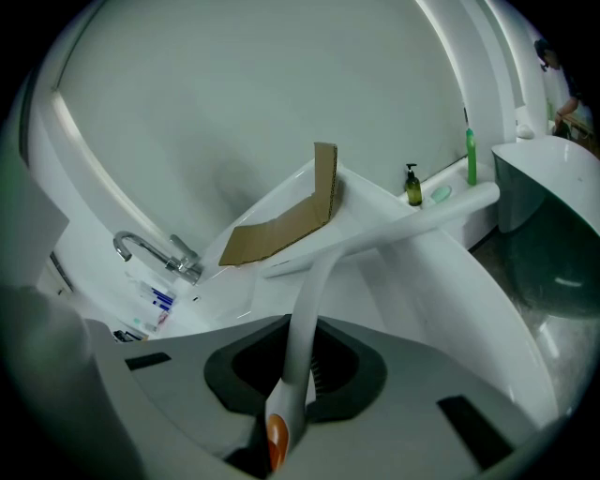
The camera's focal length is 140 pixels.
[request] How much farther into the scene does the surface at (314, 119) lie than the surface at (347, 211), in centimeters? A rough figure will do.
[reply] 18 cm.
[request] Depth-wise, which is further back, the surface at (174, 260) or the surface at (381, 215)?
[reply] The surface at (174, 260).
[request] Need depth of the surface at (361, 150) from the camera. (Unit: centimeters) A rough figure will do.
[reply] 42 cm.
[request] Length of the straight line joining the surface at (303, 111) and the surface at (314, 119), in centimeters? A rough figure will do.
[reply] 4 cm.
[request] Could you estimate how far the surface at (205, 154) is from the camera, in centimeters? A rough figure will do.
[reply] 38 cm.
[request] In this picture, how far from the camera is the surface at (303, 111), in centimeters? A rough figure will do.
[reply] 34 cm.
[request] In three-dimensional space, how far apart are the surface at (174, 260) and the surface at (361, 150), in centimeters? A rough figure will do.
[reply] 70 cm.
